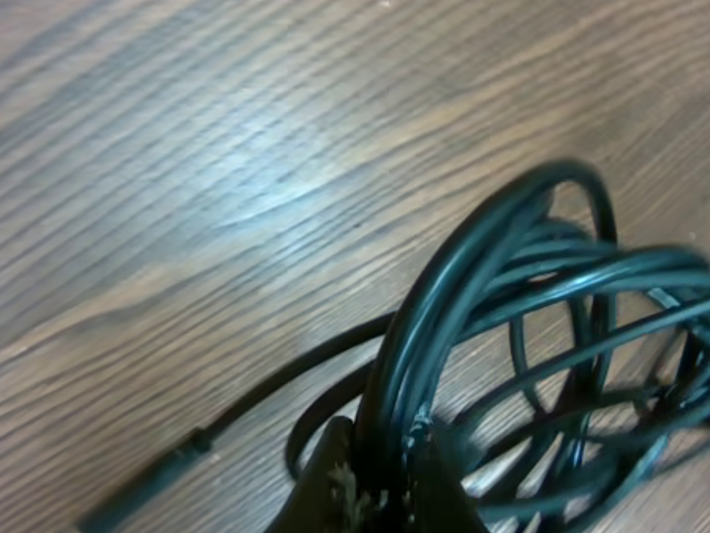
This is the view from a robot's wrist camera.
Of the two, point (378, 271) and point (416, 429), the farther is point (378, 271).
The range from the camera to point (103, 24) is twenty-two centimetres.
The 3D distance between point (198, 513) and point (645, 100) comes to thirty-two centimetres.
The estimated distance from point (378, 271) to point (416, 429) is sixteen centimetres.
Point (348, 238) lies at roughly twenty-four centimetres from the camera.
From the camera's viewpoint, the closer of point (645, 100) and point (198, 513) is point (198, 513).
